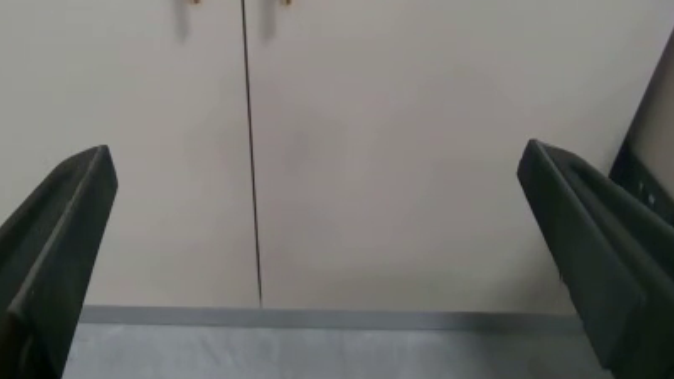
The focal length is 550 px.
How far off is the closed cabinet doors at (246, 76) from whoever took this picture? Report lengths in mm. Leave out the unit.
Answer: 548
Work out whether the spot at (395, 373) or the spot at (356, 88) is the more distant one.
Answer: spot at (395, 373)
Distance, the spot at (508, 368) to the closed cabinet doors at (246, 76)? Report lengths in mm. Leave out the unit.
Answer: 597
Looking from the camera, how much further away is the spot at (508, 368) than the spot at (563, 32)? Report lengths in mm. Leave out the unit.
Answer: 315
